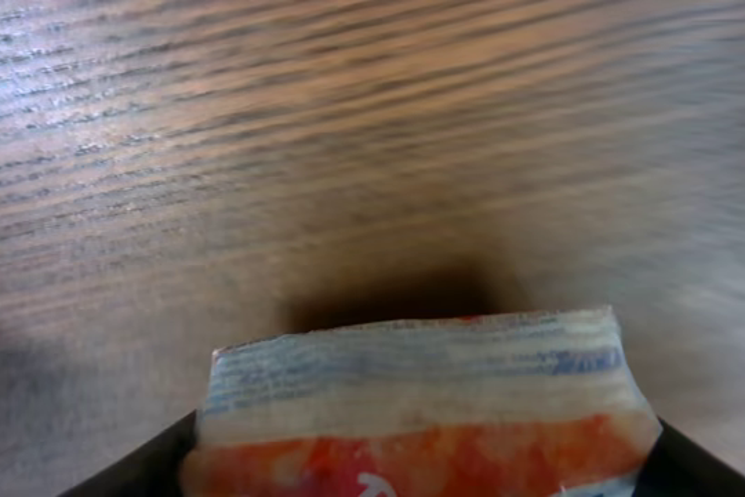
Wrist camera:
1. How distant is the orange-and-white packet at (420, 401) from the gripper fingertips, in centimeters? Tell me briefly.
The straight-line distance between the gripper tips and the orange-and-white packet at (420, 401) is 3.0 centimeters.
